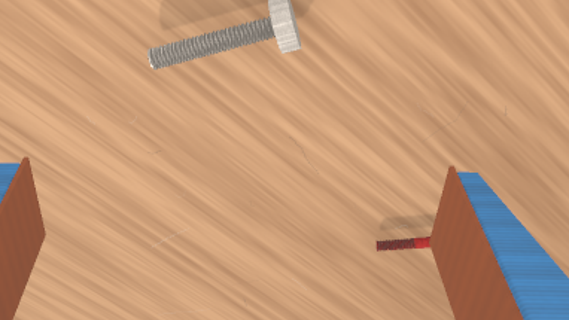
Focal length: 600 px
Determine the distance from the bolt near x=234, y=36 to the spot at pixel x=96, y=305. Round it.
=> 11 centimeters.
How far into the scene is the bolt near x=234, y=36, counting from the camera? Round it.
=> 13 centimeters.
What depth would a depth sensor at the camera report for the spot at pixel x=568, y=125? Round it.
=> 15 centimeters.
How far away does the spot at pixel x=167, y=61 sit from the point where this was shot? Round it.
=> 13 centimeters.
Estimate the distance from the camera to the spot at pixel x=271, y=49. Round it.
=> 14 centimeters.
